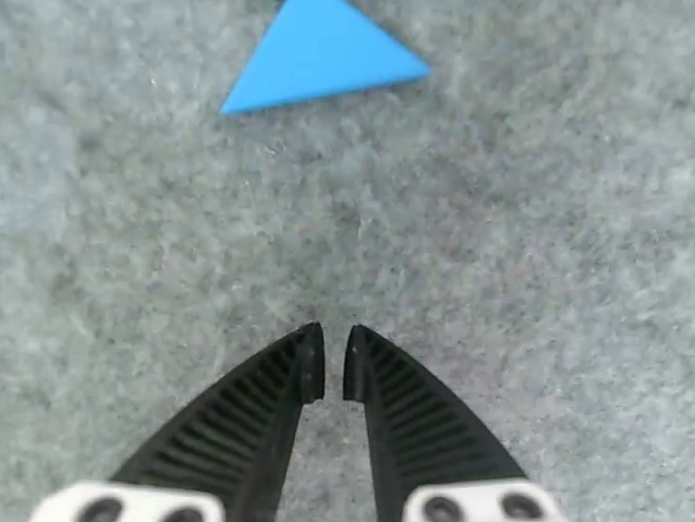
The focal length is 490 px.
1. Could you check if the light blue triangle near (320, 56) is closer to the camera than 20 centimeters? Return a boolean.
True
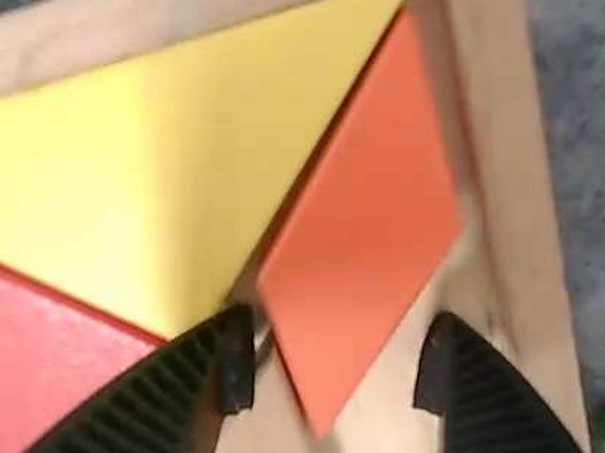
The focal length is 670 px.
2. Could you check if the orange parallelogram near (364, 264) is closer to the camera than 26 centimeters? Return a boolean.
True
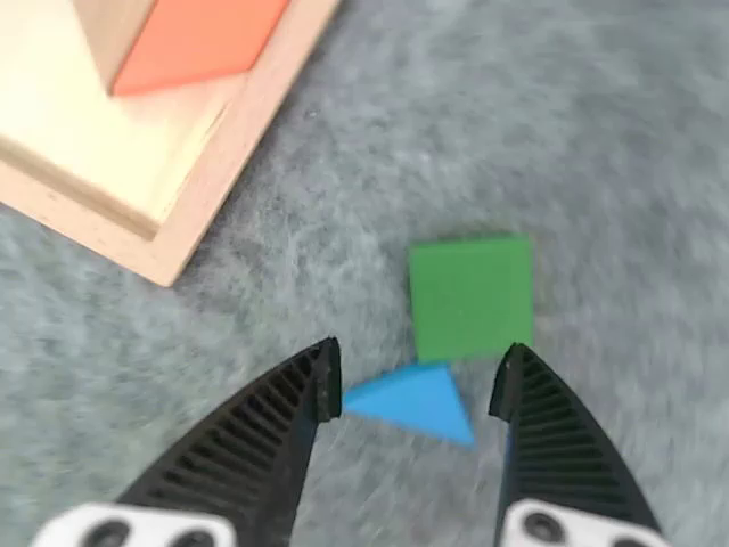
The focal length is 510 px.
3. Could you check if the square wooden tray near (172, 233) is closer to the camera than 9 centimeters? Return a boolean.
False
